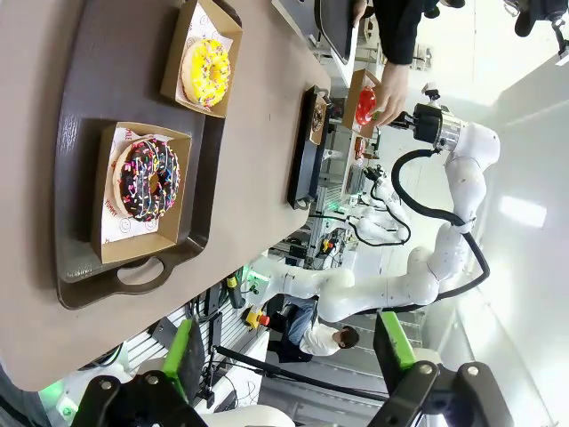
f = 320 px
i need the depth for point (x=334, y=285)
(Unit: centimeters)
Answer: 110.5 centimeters.
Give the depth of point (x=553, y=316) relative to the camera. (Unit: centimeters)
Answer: 160.0 centimeters.
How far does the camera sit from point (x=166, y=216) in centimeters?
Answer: 40.4 centimeters.
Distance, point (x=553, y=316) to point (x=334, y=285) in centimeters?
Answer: 183.9 centimeters.
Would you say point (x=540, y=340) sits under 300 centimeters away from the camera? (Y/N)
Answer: Y.
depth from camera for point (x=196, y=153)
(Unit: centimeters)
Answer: 46.9 centimeters.
